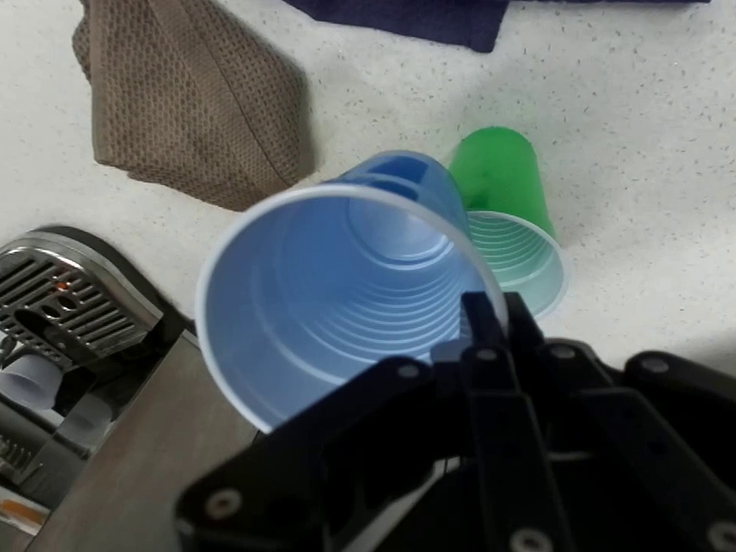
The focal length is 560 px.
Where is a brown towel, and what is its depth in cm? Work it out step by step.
Location: (197, 89)
Endpoints: (93, 105), (303, 105)
Span in pixels = 303 - 93 = 210 px
Physical span ≈ 13.2 cm
Depth = focal length × physical span / span in pixels = 560 × 13.2 / 210 = 35.2 cm
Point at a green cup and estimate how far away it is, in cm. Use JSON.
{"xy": [494, 169], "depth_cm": 32.2}
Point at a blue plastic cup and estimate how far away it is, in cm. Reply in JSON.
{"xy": [343, 267], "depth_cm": 25.0}
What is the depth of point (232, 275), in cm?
17.9
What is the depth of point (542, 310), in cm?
31.2
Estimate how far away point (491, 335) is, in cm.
14.0
